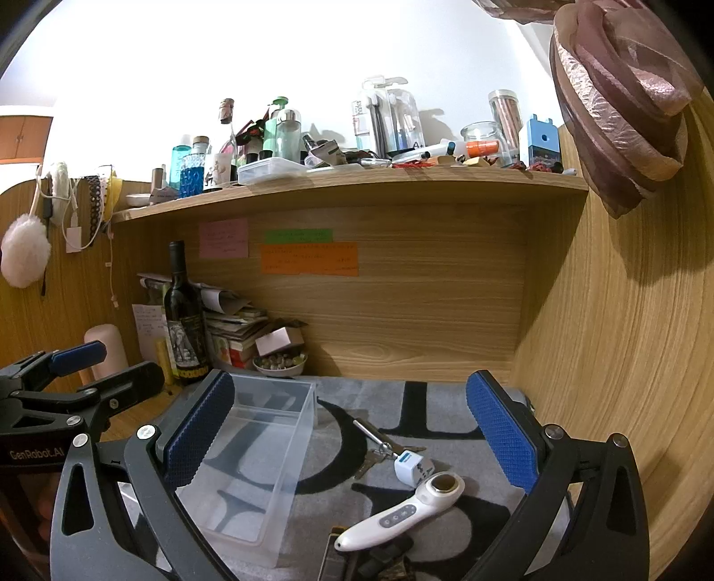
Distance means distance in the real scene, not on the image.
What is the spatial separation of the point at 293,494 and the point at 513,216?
542 mm

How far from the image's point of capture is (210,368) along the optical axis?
463 mm

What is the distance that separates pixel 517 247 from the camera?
1.416 feet

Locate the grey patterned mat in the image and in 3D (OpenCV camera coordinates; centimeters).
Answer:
(446, 402), at (16.3, 17.9, 42.2)

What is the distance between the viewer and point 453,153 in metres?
0.253

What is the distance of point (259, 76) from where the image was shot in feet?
1.570

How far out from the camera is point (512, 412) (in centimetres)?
7.5

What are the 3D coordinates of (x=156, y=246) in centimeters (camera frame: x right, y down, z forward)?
(-46.2, -11.7, 53.2)

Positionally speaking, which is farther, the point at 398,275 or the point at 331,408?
the point at 398,275

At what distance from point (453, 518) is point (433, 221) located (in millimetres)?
451

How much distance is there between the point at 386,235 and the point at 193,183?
346 mm

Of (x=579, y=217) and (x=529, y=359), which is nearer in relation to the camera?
(x=579, y=217)

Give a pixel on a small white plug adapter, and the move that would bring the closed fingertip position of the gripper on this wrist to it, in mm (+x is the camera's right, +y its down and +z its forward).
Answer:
(413, 465), offset (68, 148, 126)

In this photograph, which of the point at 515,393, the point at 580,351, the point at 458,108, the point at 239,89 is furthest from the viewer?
the point at 239,89

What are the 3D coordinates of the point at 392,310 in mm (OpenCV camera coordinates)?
(79, 28, 518)

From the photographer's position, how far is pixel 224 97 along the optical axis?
1.667 feet

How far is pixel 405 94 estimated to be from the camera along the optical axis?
38.8 cm

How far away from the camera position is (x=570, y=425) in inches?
8.82

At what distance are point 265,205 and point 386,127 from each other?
0.800 ft
